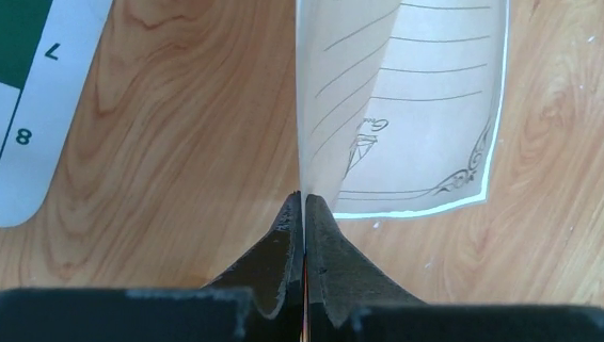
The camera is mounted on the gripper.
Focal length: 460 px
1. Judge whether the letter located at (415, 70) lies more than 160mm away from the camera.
Yes.
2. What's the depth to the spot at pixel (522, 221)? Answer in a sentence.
Seen from the camera, the spot at pixel (522, 221) lies at a depth of 256mm.
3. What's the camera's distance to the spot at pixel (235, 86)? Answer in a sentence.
The spot at pixel (235, 86) has a depth from the camera of 201mm.
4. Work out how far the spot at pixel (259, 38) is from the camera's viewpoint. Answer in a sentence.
Judging by eye, the spot at pixel (259, 38) is 197mm from the camera.
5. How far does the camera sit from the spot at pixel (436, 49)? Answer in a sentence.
Measured from the camera, the spot at pixel (436, 49) is 211mm away.
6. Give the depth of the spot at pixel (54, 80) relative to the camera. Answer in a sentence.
The estimated depth of the spot at pixel (54, 80) from the camera is 184mm.
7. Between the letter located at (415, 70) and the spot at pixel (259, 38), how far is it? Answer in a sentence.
The segment joining the spot at pixel (259, 38) and the letter located at (415, 70) has a length of 73mm.
